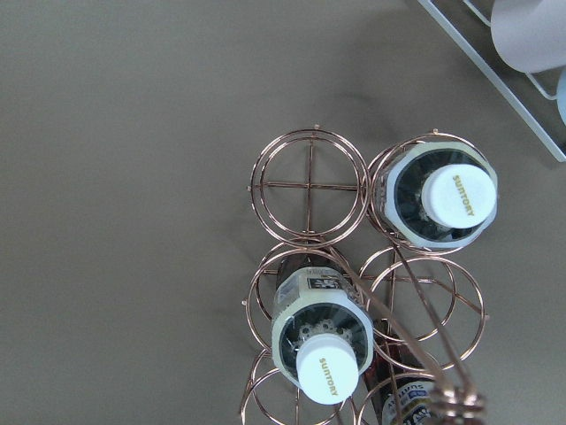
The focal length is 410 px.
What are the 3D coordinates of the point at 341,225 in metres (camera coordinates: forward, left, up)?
(0.405, -0.057, -0.010)

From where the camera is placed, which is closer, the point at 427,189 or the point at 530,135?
the point at 427,189

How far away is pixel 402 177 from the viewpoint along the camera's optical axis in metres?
0.243

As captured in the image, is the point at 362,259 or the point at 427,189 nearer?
the point at 427,189

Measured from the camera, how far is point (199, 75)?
40.4 centimetres

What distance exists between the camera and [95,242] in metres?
0.425

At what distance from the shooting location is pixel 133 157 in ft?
1.361

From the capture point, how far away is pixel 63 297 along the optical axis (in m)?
0.432

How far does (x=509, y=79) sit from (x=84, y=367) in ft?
1.701

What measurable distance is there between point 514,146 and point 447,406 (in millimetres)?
278

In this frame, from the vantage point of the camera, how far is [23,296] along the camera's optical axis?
434 millimetres

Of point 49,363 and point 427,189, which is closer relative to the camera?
point 427,189

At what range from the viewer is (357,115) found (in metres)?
0.400

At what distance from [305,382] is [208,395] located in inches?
10.16

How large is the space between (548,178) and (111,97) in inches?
17.13

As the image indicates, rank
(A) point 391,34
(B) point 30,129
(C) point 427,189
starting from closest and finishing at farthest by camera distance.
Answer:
(C) point 427,189
(A) point 391,34
(B) point 30,129

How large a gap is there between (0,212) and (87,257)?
10.2 cm

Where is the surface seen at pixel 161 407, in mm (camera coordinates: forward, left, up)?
(439, 130, -206)

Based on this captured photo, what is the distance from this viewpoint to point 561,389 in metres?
0.415

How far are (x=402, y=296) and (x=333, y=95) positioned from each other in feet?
0.692

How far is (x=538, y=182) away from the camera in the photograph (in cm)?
39.7

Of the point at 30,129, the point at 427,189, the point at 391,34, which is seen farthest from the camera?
the point at 30,129

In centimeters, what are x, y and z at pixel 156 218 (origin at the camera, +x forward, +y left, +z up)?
(42.0, 13.0, -0.3)
